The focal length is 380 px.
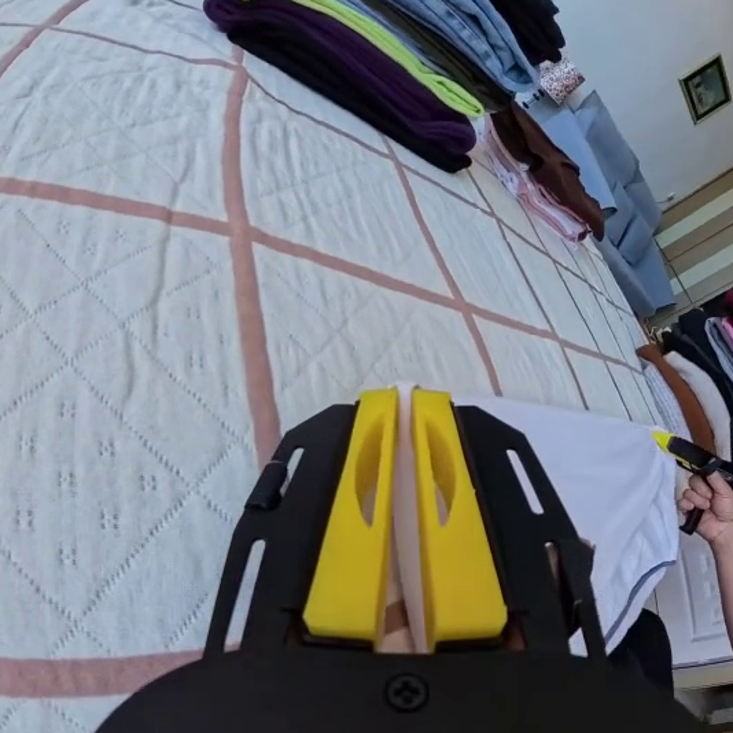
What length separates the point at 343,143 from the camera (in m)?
0.35

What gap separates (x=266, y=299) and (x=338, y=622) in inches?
6.57

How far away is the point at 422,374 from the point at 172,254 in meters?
0.16

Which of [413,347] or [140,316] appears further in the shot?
[413,347]

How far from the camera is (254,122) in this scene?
0.27 metres

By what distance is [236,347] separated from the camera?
0.17 metres

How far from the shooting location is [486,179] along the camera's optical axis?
2.045 ft

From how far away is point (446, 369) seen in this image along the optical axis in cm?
26.3

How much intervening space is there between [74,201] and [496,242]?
0.46 meters

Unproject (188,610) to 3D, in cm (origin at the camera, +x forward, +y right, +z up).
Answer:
(10.7, -6.2, -8.1)

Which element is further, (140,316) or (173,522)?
(140,316)

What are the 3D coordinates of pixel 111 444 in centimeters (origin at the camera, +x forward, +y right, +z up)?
(12.0, -9.2, -2.6)

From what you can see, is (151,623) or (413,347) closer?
(151,623)

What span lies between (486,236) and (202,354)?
0.41m

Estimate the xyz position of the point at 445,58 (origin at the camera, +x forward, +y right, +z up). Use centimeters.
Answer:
(39.0, 9.1, 39.0)

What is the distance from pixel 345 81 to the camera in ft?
1.28

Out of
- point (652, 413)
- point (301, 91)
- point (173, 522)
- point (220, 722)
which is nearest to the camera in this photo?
point (220, 722)

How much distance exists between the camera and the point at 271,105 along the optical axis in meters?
0.30

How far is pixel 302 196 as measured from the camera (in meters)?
0.26

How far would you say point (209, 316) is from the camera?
0.562 ft

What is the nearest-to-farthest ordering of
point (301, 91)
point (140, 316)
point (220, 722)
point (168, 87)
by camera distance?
1. point (220, 722)
2. point (140, 316)
3. point (168, 87)
4. point (301, 91)

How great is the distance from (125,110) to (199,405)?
21.9 cm

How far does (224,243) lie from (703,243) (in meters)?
4.63
